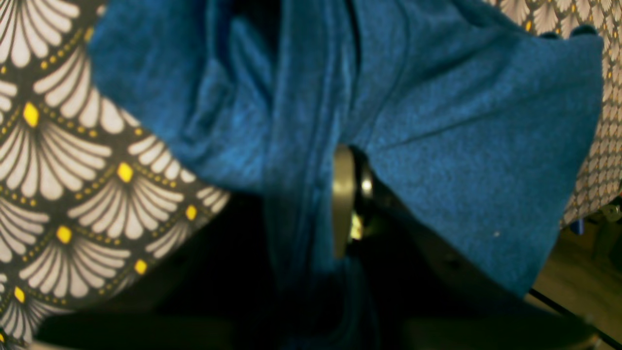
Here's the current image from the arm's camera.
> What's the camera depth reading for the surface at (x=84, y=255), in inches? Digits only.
3.4
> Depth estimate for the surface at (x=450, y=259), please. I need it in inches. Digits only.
2.4
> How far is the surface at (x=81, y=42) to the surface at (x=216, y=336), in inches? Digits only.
3.1
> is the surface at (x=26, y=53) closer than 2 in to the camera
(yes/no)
no
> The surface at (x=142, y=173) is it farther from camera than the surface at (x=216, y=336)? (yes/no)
yes
